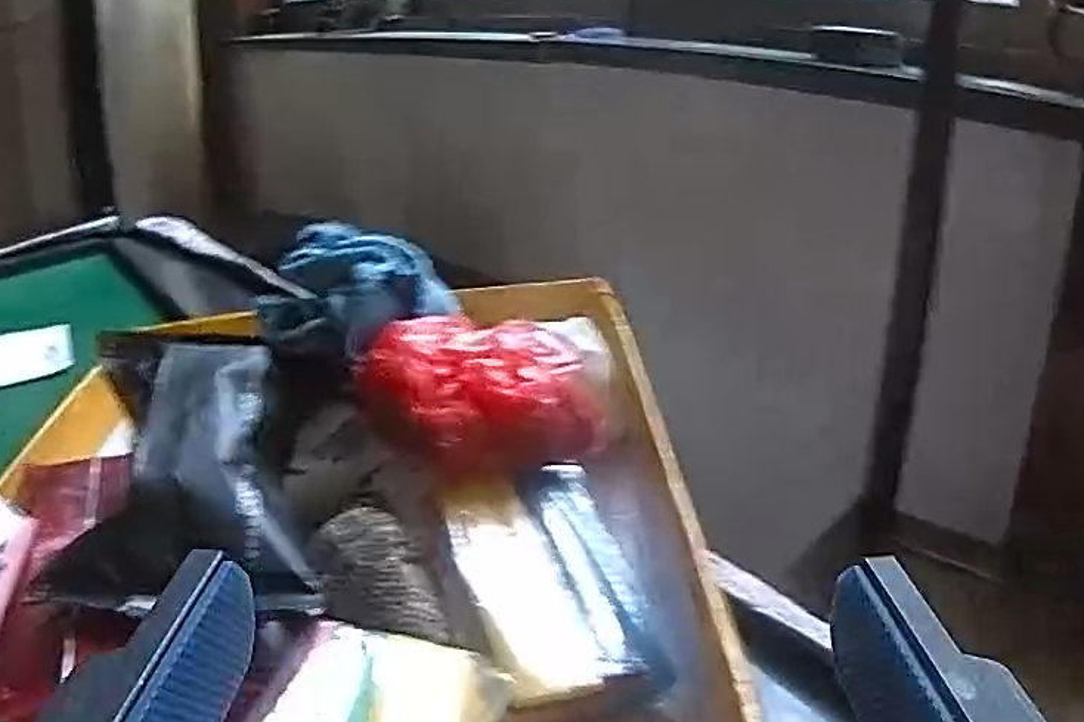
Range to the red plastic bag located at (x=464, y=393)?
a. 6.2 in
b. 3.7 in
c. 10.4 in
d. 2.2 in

c. 10.4 in

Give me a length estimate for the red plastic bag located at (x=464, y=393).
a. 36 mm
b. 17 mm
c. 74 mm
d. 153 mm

c. 74 mm

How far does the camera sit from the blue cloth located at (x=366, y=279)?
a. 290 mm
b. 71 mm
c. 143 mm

a. 290 mm

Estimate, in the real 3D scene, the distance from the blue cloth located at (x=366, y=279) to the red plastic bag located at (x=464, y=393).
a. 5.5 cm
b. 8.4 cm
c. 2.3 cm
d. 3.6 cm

a. 5.5 cm

